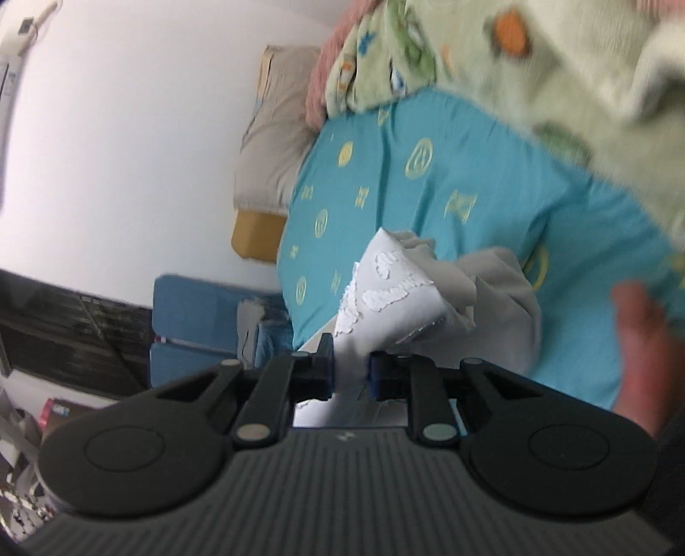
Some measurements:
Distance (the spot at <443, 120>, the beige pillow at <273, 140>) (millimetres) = 788
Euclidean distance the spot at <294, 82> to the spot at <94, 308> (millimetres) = 1584
